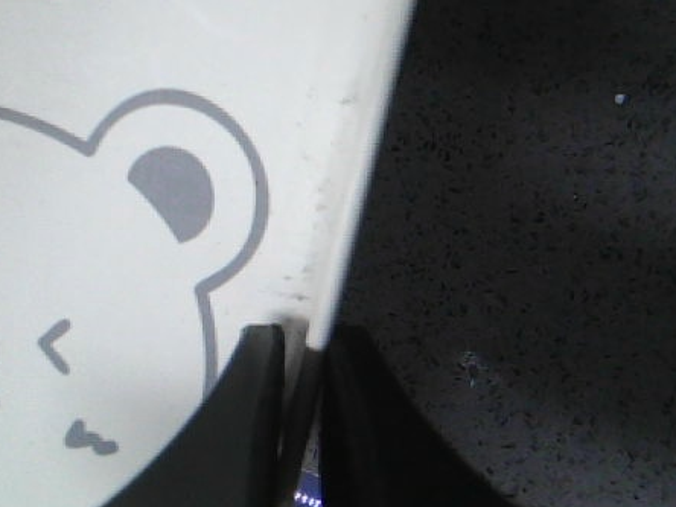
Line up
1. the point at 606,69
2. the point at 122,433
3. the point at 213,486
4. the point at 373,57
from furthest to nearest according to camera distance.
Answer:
1. the point at 606,69
2. the point at 122,433
3. the point at 373,57
4. the point at 213,486

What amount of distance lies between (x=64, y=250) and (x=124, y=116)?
0.100ft

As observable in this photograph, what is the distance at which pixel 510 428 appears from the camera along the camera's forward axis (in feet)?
0.737

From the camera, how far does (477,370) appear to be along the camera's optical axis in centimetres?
22.8

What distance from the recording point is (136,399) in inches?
6.05

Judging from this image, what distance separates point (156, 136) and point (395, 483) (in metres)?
0.092

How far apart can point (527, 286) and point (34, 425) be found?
136 mm

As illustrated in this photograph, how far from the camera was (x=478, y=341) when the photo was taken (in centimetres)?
22.7

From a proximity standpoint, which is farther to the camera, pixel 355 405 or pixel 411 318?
pixel 411 318

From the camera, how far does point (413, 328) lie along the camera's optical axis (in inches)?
9.19

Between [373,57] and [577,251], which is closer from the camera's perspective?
[373,57]

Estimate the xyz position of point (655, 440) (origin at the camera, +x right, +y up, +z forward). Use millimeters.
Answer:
(85, -50, 212)

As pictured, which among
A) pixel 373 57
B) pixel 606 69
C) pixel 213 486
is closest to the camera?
pixel 213 486

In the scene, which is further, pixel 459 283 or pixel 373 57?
pixel 459 283

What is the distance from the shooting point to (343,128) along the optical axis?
0.132 metres

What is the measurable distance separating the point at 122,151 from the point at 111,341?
0.129ft

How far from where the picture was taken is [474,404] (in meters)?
0.228

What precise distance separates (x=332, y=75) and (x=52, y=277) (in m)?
0.072

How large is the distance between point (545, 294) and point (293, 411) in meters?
0.127

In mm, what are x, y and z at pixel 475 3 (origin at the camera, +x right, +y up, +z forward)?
(41, 75, 222)

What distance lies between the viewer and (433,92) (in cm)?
22.7

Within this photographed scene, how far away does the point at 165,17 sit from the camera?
5.53 inches

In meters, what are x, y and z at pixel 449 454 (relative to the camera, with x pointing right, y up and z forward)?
(0.012, -0.021, 0.083)
